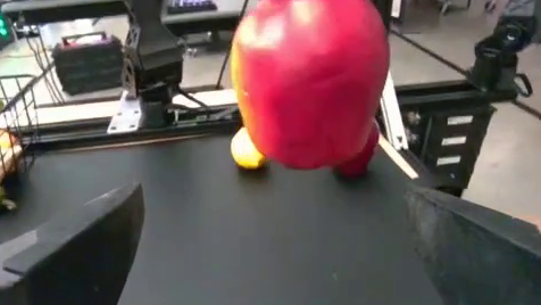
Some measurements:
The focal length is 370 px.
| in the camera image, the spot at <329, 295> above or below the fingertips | Below. |
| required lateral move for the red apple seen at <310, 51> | Right. |
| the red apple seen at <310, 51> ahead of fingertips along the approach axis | 0.06 meters. |
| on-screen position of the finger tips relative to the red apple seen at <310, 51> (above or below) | Below. |
